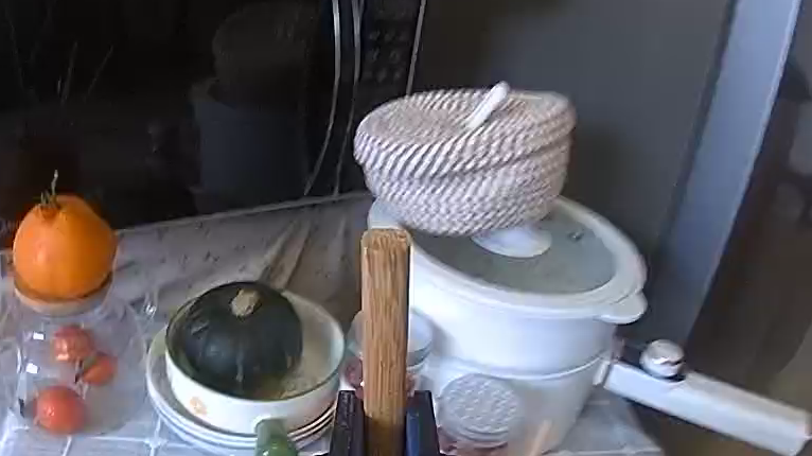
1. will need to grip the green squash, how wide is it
~4 inches
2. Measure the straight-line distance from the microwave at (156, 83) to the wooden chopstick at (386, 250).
~19 inches
